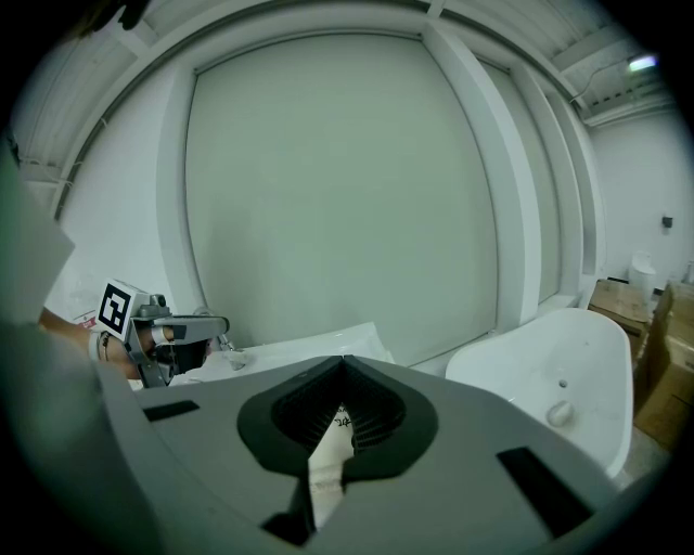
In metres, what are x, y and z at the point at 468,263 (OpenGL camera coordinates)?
(0.622, 0.062, -0.719)

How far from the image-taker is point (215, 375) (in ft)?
1.467

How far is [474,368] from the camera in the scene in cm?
51.3

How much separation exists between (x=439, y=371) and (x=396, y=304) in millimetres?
435

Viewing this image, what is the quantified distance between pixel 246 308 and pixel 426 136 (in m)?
1.171

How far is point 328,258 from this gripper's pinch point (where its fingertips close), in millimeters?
568

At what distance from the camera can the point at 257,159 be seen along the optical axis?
0.564 meters

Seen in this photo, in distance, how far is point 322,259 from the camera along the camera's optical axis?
0.655 metres

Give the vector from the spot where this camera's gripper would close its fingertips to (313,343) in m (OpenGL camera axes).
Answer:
(-0.108, -0.183, -0.440)

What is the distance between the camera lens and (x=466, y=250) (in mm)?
707

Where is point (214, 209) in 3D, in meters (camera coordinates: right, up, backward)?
(-0.587, 0.295, -0.580)

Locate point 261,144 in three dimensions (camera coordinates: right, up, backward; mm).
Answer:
(-370, 574, -553)

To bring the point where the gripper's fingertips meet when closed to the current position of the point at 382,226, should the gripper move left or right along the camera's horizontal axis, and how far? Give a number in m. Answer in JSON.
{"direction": "right", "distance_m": 0.155}

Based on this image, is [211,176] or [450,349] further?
[450,349]

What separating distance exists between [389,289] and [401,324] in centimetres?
18.6

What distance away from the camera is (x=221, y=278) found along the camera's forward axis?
0.630 metres

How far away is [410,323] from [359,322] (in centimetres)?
25.0

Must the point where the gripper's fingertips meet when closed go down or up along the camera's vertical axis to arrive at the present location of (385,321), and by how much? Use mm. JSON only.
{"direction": "down", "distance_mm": 155}

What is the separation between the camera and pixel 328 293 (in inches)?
26.71

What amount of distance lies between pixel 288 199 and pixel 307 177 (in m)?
0.120

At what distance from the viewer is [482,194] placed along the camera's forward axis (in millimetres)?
666

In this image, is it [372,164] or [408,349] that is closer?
[372,164]

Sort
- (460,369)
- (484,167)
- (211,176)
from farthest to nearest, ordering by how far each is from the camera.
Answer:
(484,167) > (211,176) > (460,369)

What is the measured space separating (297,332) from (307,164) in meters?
0.723

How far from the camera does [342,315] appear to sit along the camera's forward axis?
70.0cm

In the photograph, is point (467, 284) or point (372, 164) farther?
point (467, 284)

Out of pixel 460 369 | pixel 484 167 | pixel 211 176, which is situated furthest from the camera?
pixel 484 167
